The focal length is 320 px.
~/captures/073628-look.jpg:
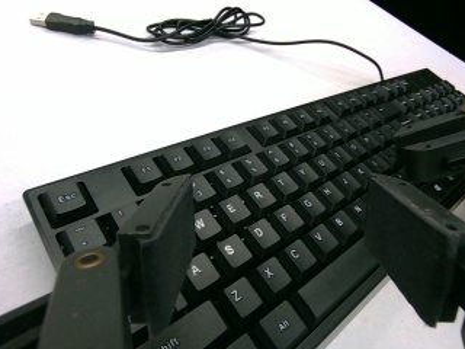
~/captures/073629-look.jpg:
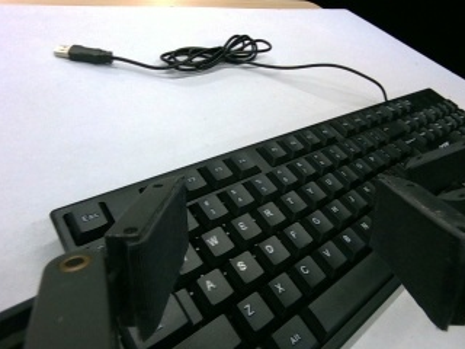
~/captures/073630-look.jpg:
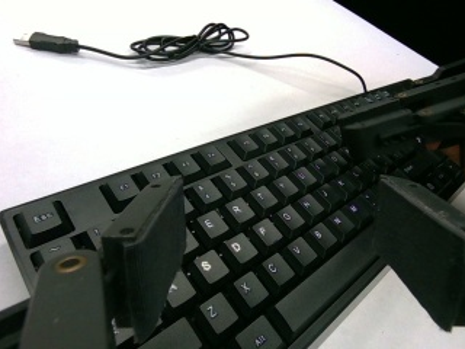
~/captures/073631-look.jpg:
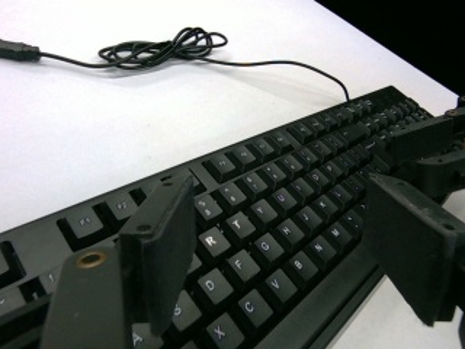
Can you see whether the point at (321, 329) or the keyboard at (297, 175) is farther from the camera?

the keyboard at (297, 175)

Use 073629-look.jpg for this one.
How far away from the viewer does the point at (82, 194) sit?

7.5 inches

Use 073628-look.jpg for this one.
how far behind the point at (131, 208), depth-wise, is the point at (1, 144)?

1.2 inches

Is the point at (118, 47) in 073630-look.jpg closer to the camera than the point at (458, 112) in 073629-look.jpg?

yes

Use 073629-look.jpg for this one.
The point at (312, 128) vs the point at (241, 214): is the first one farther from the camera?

yes

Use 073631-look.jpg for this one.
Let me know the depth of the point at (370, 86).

15.9 inches

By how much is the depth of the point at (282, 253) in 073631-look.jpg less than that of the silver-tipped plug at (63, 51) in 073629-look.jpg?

4.3 inches

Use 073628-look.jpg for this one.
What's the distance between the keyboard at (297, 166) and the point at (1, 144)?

6.6 inches

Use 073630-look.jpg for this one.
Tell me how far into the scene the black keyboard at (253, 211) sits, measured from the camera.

7.0 inches

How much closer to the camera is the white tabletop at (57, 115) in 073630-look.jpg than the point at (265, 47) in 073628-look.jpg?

4.6 inches

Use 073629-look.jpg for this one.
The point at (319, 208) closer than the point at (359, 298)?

no

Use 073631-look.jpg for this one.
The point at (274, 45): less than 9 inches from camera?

no

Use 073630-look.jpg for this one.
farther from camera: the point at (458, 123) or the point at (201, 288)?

the point at (458, 123)

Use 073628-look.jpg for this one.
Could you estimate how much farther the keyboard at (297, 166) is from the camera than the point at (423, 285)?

4.8 inches

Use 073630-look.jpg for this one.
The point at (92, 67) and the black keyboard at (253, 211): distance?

7.6 inches

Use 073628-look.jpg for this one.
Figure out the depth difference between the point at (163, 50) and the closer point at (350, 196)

3.7 inches

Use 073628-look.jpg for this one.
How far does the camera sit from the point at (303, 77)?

12.4 inches

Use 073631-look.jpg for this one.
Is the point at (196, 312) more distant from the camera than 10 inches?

no

